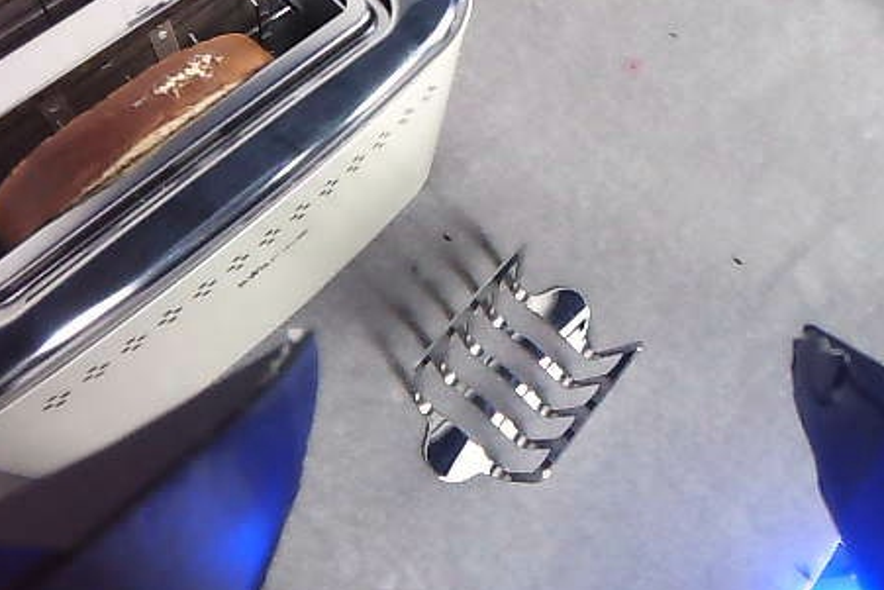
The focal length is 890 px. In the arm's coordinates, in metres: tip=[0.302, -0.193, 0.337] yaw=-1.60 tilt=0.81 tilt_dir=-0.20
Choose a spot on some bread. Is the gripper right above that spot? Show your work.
Bread: pixel (144, 110)
Spot straight below the gripper: (440, 522)
Offset right in the image ≈ -0.111 m
Offset up in the image ≈ 0.111 m
Image right, in the arm's axes = (cos(yaw), sin(yaw)) = (cos(-1.60), sin(-1.60)) = (-0.029, -1.000)
Image up, in the arm's axes = (-sin(yaw), cos(yaw)) = (1.000, -0.029)
Move = offset right * image right + offset up * image up = -0.111 * (-0.029, -1.000) + 0.111 * (1.000, -0.029) = (0.114, 0.108) m
New position = tip + move = (0.302, -0.193) + (0.114, 0.108) = (0.416, -0.085) m
Length of the move = sqrt(0.114^2 + 0.108^2) = 0.157 m
Lined up (within 0.02 m)? 0.157 >= 0.02, so no
